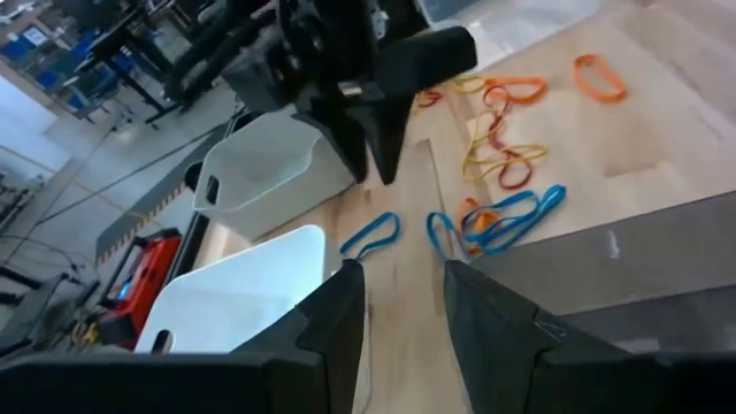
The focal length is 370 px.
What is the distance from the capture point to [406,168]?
419 millimetres

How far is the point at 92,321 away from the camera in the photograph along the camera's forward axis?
237.4cm

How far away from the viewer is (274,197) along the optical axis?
0.430 m

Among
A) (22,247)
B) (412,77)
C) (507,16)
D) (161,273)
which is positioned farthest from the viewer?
(22,247)

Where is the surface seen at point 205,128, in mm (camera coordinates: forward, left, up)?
(3565, 1595, 793)

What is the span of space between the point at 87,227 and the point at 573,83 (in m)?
4.288

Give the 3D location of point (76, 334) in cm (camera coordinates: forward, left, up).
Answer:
(237.2, 189.7, -79.4)

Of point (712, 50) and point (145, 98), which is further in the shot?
point (145, 98)

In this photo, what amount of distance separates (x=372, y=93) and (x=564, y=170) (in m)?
0.184

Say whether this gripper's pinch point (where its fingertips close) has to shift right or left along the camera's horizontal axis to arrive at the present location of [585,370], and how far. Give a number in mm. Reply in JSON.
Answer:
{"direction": "right", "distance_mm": 17}

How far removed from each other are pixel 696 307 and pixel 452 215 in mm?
182

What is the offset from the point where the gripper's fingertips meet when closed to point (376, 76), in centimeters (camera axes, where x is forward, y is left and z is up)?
(11.3, 0.7, 9.9)

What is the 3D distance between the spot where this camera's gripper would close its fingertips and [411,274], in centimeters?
22.5

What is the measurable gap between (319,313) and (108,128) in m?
6.542

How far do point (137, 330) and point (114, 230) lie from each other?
2138 mm

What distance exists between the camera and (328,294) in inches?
3.20

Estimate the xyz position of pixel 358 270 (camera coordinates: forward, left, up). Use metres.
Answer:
(0.098, 0.003, -0.016)

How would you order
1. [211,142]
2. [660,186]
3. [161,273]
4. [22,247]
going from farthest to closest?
[22,247] > [211,142] > [161,273] > [660,186]

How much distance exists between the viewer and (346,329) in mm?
74

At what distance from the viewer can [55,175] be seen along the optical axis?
518.0 centimetres

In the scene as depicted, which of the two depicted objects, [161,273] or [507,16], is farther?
[161,273]

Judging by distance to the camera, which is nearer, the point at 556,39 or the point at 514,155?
the point at 514,155

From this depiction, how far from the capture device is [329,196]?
1.471ft

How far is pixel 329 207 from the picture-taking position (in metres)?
0.446

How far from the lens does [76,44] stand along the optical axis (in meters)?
4.478

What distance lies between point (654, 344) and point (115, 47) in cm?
475.3

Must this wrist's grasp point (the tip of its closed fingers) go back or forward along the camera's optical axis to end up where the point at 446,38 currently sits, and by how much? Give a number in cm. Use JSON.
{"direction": "forward", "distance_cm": 10.2}
